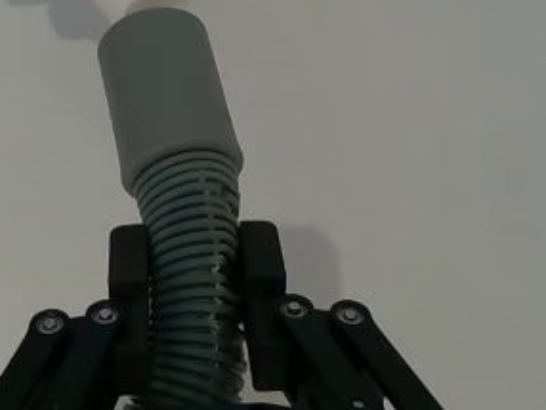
What's the range from the camera to point (491, 357) in centimeters? Roughly is fine.
Answer:
26 cm
Check if the point at (165, 102) is closer to camera than point (539, 401). Answer yes or no.
Answer:
yes
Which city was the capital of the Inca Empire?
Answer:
Cusco, in what is now Peru, was the capital of the Inca Empire.
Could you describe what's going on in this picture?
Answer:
A black two-fingered gripper is holding a ribbed, greenish-grey flexible tube that ends in a smooth grey cylindrical piece. Behind it is a plain pale surface with a few soft shadows.
How far does the camera sit from point (503, 195) in centimeters? Roughly is fine.
Answer:
30 cm
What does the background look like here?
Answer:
It's a plain, pale greyish surface with some soft shadows on it.
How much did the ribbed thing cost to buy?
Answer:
I can't tell its price from a photo.
